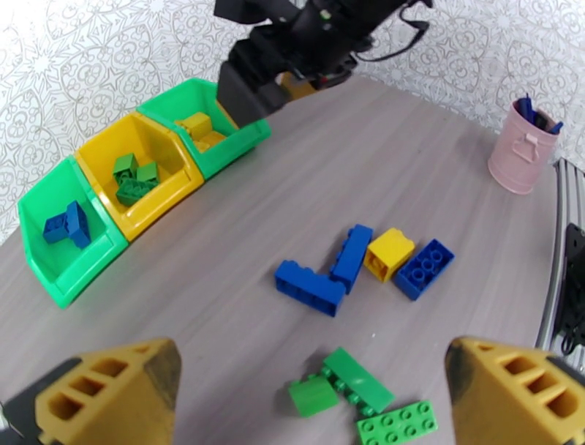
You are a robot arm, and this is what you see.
Prompt: Judging by the camera view, is the pink cup @ (523, 150) farther away than 200 millimeters from the gripper's fingertips, straight-line?
A. Yes
B. No
Response: A

Prompt: Along the horizontal axis of the image, is the pink cup @ (523, 150) left or right of the small yellow brick @ (390, 249)?
A. right
B. left
Response: A

Prompt: What 3D move in camera directions (left/right, up/down, forward/back) takes the long green brick @ (344, 372) to the position of the small yellow brick @ (390, 249)?
A. left: 53 millimeters, up: 88 millimeters, forward: 77 millimeters
B. right: 53 millimeters, up: 88 millimeters, forward: 77 millimeters
C. right: 53 millimeters, down: 88 millimeters, forward: 77 millimeters
D. left: 53 millimeters, down: 88 millimeters, forward: 77 millimeters
Response: B

Prompt: in the photo, does the small green block @ (314, 396) have to go down or up to get to the pink cup @ (523, 150)?
A. down
B. up
Response: B

Prompt: In relation to the small green block @ (314, 396), is the pink cup @ (523, 150) right or left in the image?
A. right
B. left
Response: A

